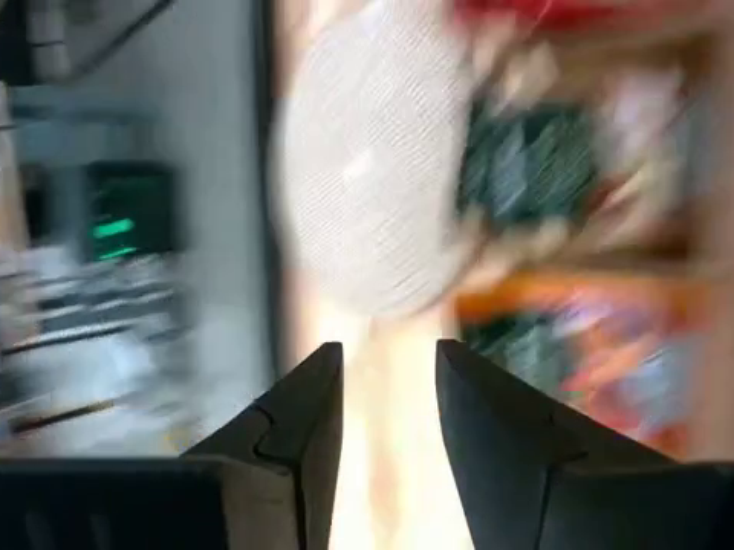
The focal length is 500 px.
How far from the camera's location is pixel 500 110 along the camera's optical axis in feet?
0.530

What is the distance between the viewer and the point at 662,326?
0.165m

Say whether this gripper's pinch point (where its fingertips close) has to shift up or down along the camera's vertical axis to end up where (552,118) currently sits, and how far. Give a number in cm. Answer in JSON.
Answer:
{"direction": "up", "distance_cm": 6.9}

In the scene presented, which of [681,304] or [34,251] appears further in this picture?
[34,251]

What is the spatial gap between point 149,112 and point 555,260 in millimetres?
2999

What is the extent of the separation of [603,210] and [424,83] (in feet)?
0.467

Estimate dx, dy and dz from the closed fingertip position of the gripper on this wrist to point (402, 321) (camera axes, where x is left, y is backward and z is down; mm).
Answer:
(-17, -208, 10)

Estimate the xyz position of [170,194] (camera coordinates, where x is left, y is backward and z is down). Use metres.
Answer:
(0.953, -2.361, -0.389)

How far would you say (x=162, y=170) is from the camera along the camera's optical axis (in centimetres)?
233.3

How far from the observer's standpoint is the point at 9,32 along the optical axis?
313.1 centimetres

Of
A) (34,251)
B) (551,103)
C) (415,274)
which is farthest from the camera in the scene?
(34,251)

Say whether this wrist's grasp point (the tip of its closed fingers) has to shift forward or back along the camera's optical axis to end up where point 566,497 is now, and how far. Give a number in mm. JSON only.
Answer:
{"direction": "back", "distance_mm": 54}

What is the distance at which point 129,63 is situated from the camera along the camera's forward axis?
2858 millimetres

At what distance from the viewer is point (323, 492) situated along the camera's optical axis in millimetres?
77

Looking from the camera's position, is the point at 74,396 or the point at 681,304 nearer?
the point at 681,304

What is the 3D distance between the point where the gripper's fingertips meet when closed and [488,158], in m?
0.089

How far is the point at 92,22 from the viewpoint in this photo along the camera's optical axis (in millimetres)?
3170

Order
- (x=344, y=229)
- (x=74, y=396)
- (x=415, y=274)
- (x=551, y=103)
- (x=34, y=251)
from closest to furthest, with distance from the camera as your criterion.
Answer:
(x=551, y=103)
(x=415, y=274)
(x=344, y=229)
(x=34, y=251)
(x=74, y=396)

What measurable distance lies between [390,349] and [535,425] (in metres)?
0.265

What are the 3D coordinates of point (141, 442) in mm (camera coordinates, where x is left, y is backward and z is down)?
(1453, -3104, 1076)

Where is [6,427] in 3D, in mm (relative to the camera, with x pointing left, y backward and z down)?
(1866, -2459, 788)

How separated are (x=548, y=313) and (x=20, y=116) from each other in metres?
2.730

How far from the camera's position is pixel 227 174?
2.137 metres

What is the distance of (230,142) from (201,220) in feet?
1.674

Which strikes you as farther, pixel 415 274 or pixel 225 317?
pixel 225 317

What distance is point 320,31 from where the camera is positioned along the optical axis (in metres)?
0.327
